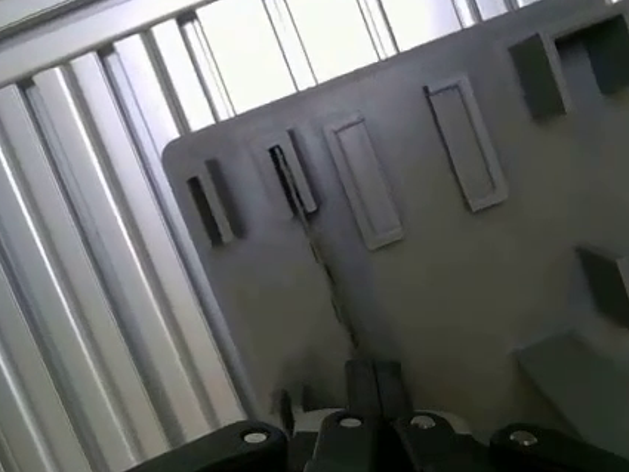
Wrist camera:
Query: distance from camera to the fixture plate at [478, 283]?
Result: around 261mm
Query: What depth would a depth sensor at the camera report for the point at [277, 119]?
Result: around 255mm
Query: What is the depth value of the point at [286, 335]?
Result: around 267mm
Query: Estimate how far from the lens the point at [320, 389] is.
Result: around 271mm
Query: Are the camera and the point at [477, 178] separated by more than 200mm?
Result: yes
